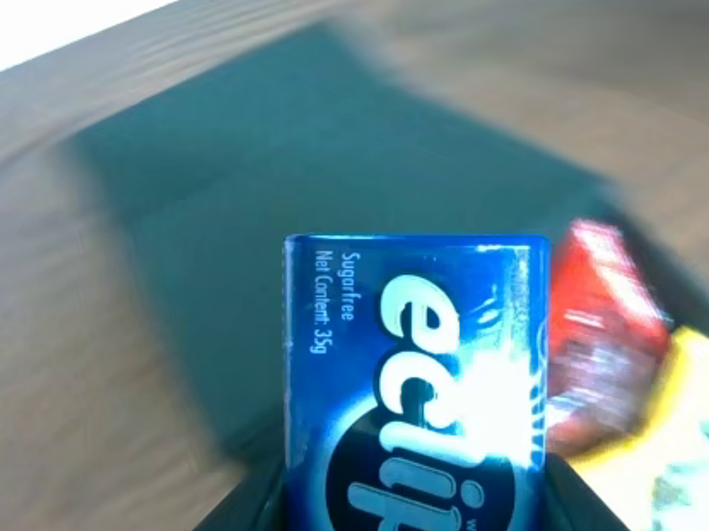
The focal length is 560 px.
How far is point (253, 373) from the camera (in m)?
0.219
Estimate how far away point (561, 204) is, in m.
0.255
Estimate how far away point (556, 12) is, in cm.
41.2
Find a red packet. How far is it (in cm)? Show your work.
Position in the image: (607, 328)
Edges: (605, 440), (610, 225)
Span in pixels = sqrt((610 - 605)^2 + (440 - 225)^2) = 215 px
Physical span ≈ 9.7 cm
Distance = focal length * physical span / span in pixels = 560 * 9.7 / 215 = 25.3 cm
